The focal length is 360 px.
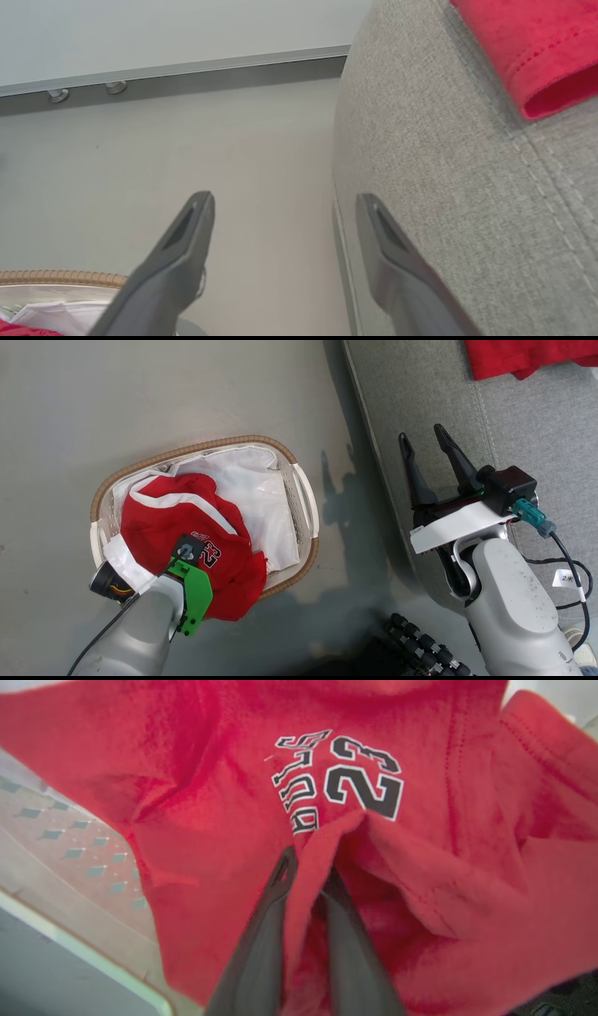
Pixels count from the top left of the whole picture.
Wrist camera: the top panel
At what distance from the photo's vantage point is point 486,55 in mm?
162

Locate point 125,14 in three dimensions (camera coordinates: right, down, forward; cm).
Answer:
(-25.0, -22.2, 49.3)

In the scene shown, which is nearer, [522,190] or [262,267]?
[522,190]

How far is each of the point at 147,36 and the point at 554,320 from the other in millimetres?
572

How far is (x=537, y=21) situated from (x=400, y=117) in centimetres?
7.6

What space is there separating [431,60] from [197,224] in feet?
0.488

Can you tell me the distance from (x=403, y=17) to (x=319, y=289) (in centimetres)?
31.6

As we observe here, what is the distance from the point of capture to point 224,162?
21.36 inches

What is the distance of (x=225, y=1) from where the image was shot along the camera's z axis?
50.1 centimetres

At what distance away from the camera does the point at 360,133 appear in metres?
0.237

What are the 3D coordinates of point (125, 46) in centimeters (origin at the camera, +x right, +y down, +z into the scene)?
(-26.9, -18.9, 53.3)

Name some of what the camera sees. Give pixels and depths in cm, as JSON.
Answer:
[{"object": "seat", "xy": [533, 218], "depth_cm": 12.5}]

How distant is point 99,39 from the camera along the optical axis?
51.7 cm

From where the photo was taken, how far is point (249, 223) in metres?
0.479

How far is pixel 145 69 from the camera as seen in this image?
56.9 centimetres

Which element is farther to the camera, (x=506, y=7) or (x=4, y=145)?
(x=4, y=145)

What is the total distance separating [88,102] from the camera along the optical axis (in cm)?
64.1
